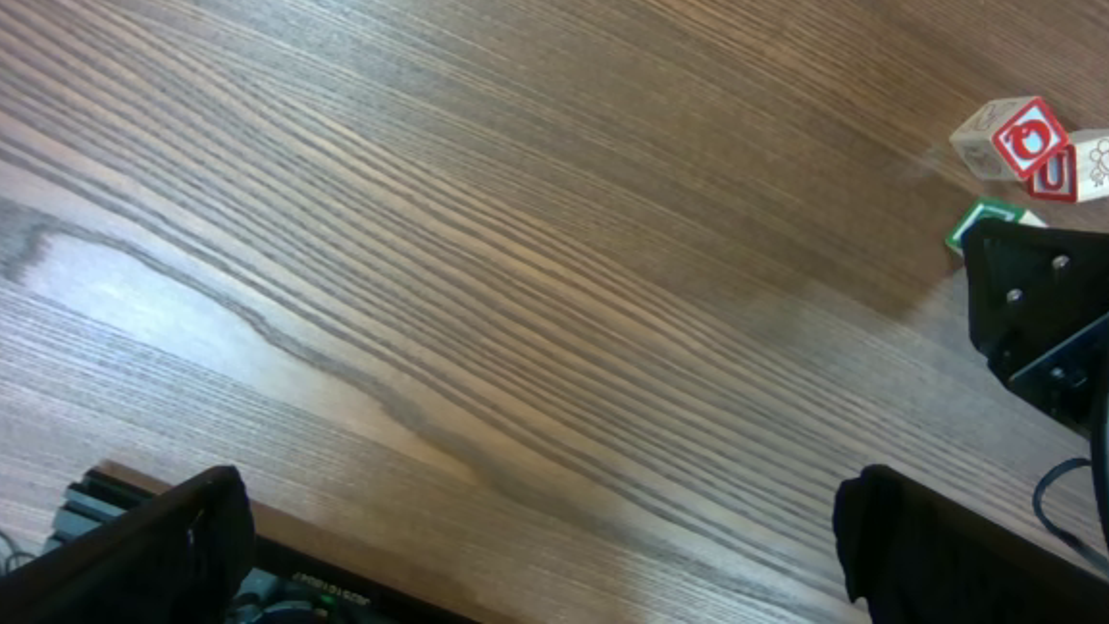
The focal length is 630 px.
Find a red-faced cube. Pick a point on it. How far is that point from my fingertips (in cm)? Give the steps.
Where the fingertips would meet: pixel (547, 500), depth ≈ 9.5 cm
Red-faced cube: pixel (1007, 141), depth ≈ 29.7 cm
Forward = object depth − fingertip depth = 29.7 − 9.5 = 20.2 cm
Right of the fingertips ≈ 21.9 cm
Down from the fingertips ≈ -10.0 cm
Straight-line distance = √(forward² + right² + down²) = √(20.2² + 21.9² + (-10.0)²) = 31.4 cm
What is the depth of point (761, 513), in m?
0.37
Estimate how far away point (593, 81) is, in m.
0.31
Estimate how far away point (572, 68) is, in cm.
31.1
